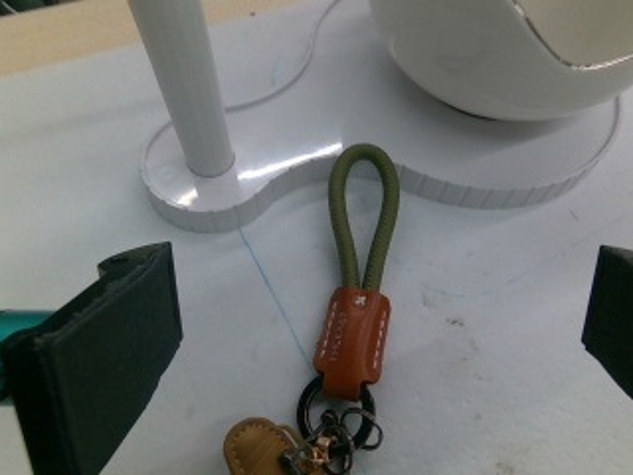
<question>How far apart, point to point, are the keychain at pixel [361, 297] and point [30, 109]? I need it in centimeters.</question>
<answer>approximately 18.4 cm</answer>
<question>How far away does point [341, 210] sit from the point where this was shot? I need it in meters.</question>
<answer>approximately 0.175 m</answer>
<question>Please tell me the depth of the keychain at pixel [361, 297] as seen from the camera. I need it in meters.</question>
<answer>approximately 0.158 m</answer>
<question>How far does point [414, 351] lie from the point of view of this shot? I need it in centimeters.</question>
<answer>approximately 16.3 cm</answer>
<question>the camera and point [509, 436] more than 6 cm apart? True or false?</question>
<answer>true</answer>
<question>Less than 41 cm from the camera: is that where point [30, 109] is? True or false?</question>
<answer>true</answer>
